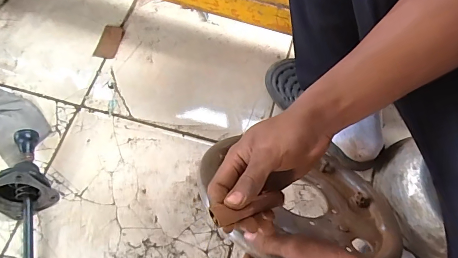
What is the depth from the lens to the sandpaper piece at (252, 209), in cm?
31.7
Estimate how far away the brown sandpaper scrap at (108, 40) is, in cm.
79.3
